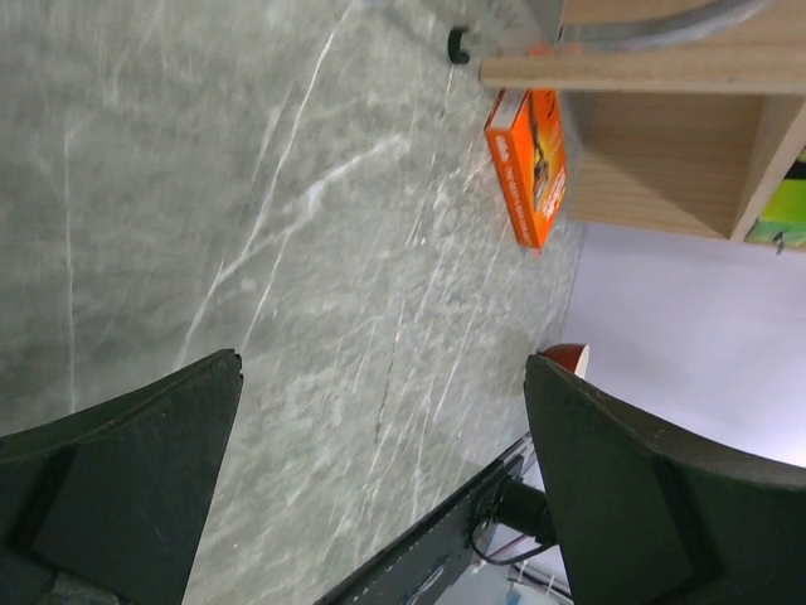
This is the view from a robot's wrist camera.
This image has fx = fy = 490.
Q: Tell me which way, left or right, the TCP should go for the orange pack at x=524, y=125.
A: Right.
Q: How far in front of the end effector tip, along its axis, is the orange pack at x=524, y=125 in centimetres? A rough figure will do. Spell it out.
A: Twenty-nine centimetres.
